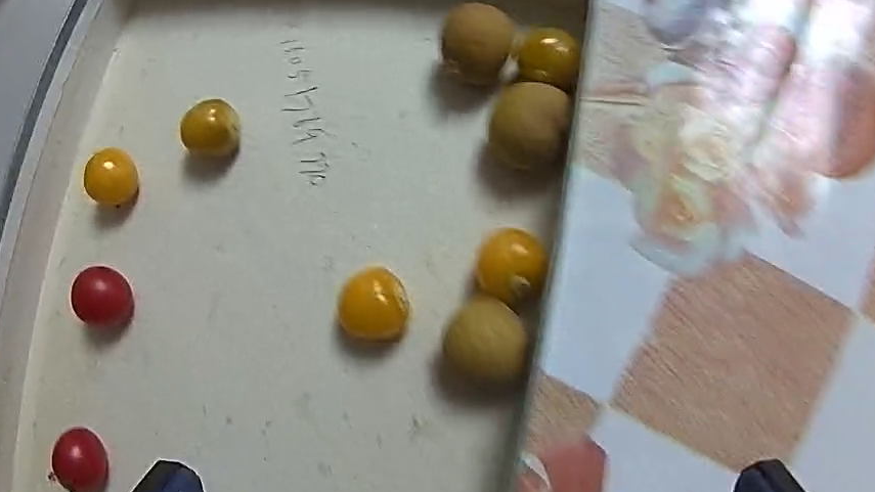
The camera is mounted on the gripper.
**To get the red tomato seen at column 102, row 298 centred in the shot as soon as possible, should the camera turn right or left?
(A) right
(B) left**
B

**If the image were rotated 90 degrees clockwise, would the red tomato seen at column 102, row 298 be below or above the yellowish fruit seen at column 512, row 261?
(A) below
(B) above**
B

